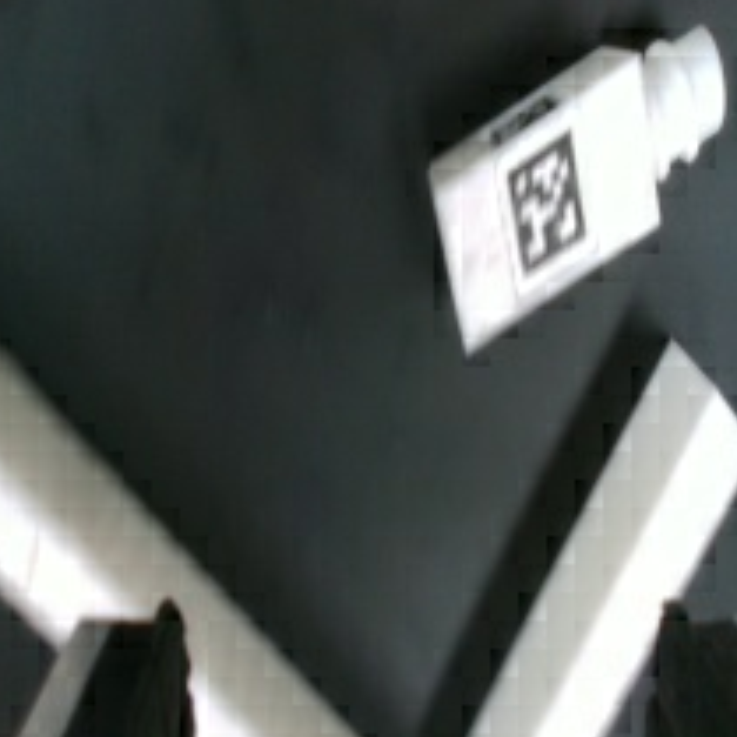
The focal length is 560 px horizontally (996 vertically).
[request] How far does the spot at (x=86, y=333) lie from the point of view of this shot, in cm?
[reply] 21.0 centimeters.
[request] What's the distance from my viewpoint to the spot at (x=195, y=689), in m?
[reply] 0.205 meters.
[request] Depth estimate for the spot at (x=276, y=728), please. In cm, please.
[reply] 21.5 centimeters.
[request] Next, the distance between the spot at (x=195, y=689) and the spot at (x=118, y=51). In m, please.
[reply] 0.129 meters.
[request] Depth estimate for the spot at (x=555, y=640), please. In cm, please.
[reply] 21.1 centimeters.
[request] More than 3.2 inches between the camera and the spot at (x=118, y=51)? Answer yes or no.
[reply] Yes.
